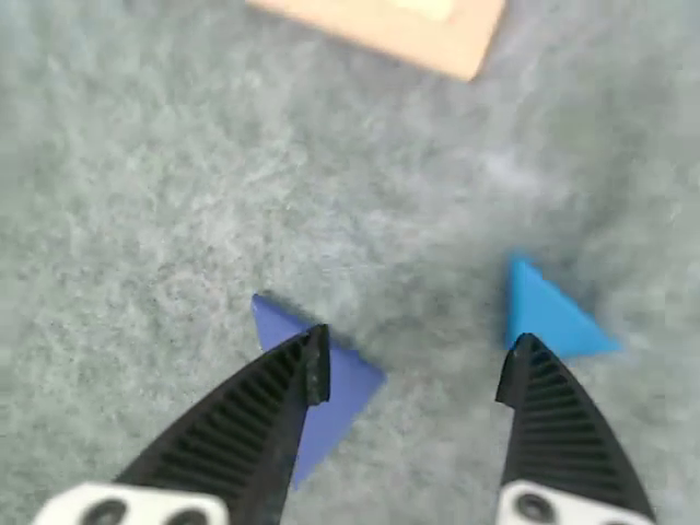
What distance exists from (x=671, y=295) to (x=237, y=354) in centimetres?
14.1

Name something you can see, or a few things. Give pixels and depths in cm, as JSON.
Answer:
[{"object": "light blue triangle", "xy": [549, 315], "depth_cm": 14.8}]

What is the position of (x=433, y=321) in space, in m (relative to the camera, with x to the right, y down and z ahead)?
(0.023, 0.018, 0.156)

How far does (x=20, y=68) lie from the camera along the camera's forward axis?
121mm

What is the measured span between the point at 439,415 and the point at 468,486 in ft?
0.11

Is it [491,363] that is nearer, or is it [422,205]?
[422,205]

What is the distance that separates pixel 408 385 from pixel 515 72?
100mm

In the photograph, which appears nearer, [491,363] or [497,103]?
[497,103]

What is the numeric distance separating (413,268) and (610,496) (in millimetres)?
84

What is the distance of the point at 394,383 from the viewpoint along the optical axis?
16.3cm

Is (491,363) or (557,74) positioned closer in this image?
(557,74)

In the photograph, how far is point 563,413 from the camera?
0.314 ft

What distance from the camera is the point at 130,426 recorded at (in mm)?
157

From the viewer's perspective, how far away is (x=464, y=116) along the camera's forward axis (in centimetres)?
13.5

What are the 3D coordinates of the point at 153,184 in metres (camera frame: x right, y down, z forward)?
(-0.056, -0.021, 0.134)

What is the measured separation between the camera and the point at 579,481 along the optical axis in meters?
0.08

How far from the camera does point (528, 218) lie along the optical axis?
0.483 feet

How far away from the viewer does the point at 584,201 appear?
14.7 centimetres
